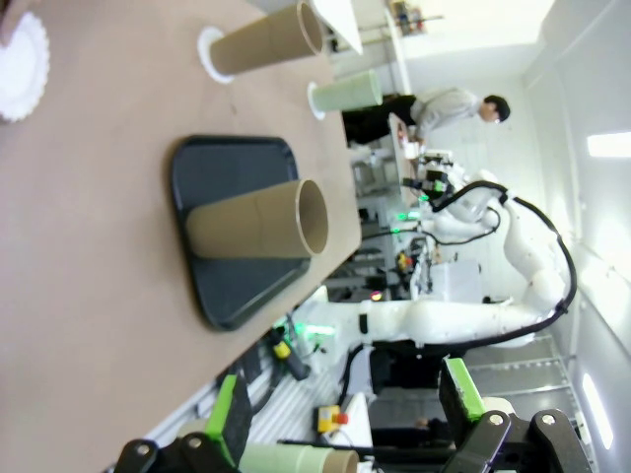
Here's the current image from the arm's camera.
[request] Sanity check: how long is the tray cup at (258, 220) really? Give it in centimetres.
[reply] 17
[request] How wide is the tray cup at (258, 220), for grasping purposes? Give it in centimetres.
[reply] 7
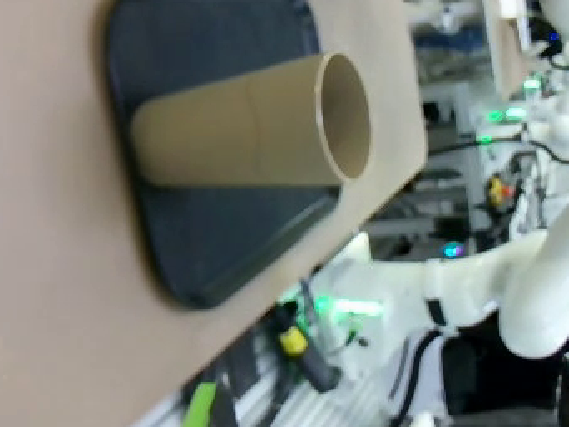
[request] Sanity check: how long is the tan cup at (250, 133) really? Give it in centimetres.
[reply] 17
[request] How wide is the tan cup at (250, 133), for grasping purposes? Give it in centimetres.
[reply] 7
